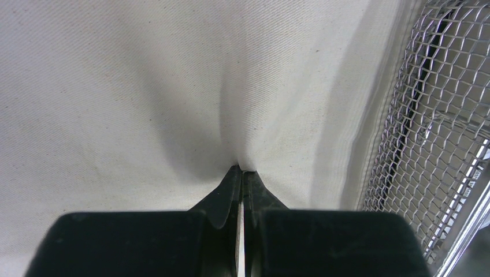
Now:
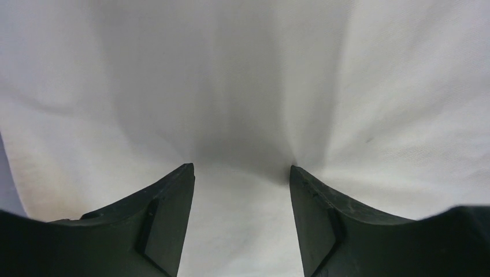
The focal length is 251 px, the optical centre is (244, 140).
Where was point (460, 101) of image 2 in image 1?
[127, 178]
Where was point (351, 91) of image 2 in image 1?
[15, 195]
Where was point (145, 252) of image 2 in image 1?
on the gripper
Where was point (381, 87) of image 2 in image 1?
[44, 185]
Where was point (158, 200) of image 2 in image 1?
on the gripper
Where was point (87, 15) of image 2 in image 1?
out of view
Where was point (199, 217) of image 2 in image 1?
out of view
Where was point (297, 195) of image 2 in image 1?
on the gripper
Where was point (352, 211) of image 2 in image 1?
on the gripper
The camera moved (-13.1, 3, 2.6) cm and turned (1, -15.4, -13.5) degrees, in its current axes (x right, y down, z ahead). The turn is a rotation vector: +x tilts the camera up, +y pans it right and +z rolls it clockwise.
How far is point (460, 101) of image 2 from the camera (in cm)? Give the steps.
In image 1: (127, 178)
Lens distortion: small
Without the rotation = (127, 178) rotated by (-1, 15.4, 13.5) degrees = (195, 161)
Shift in x = 195 − 460 = -265 px
Pixels from centre = 195 − 244 = -49 px
Depth = (focal length × move right − pixels from centre × move ahead) / shift = (251 × (-13.1) − (-49) × 2.6) / (-265) = (-3288.1 − (-127.4)) / (-265) = -3160.7 / (-265) = 11.9 cm
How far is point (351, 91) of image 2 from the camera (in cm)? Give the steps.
In image 1: (15, 195)
Lens distortion: small
Without the rotation = (15, 195) rotated by (-1, 15.4, 13.5) degrees = (110, 151)
Shift in x = 110 − 351 = -241 px
Pixels from centre = 110 − 244 = -134 px
Depth = (focal length × move right − pixels from centre × move ahead) / shift = (251 × (-13.1) − (-134) × 2.6) / (-241) = (-3288.1 − (-348.4)) / (-241) = -2939.7 / (-241) = 12.2 cm
